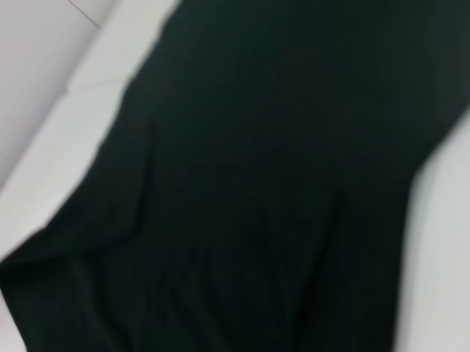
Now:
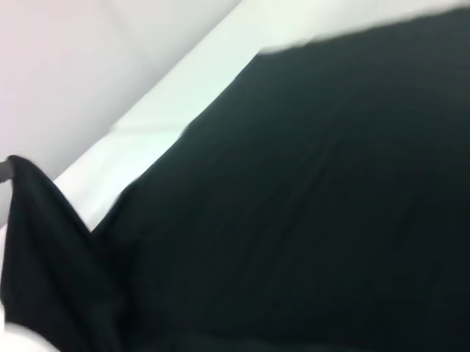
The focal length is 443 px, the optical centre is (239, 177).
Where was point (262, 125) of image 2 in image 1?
[204, 59]
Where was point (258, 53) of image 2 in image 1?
out of view
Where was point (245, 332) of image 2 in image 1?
[223, 270]
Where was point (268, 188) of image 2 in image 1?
[221, 125]
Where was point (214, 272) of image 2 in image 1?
[187, 219]
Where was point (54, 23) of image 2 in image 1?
out of view
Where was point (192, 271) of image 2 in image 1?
[167, 222]
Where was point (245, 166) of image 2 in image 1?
[196, 107]
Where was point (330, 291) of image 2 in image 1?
[291, 217]
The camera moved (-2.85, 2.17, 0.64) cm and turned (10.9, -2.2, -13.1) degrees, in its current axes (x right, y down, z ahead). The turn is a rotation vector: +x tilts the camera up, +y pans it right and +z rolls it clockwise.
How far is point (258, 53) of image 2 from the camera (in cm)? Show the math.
Same point in image 1: out of view, so can't triangulate
Estimated depth ≈ 77.6 cm
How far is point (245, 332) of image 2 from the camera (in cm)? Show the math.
Same point in image 1: (223, 270)
Lens distortion: small
Corrected for the turn = (223, 270) rotated by (-10.9, 2.2, 13.1) degrees = (208, 357)
Disparity in x = 208 − 245 = -37 px
Pixels from centre = 208 − 239 = -31 px
Depth = (focal length × move right − pixels from centre × move ahead) ÷ disparity = (443 × (-2.85) − (-31) × 0.64) ÷ (-37) = (-1262.55 − (-19.84)) ÷ (-37) = -1242.71 ÷ (-37) = 33.6 cm
